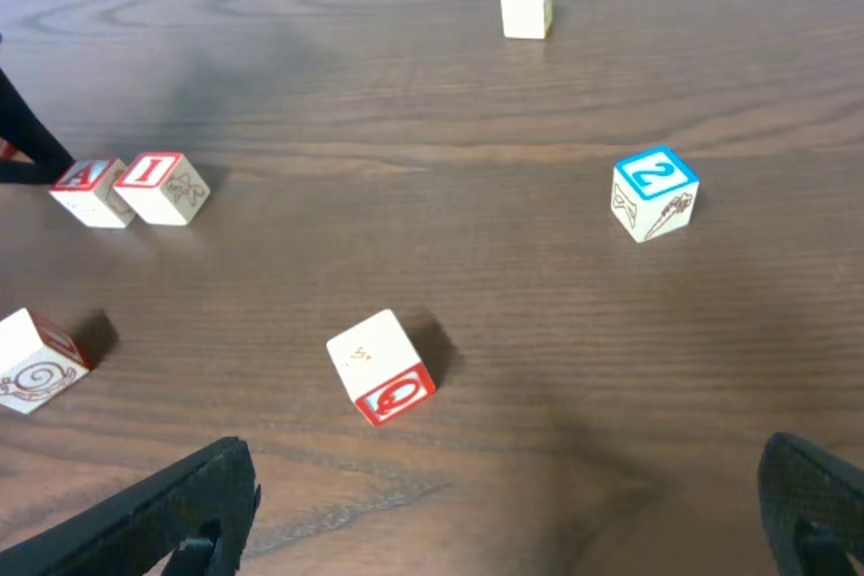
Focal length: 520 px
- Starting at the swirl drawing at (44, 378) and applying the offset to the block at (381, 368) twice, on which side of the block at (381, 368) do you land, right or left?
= right
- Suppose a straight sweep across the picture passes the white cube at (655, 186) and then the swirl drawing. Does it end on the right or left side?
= left
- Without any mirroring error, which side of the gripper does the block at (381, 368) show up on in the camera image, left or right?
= left
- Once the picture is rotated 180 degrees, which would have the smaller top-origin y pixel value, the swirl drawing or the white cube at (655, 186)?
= the swirl drawing
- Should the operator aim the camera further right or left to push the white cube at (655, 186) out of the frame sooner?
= left
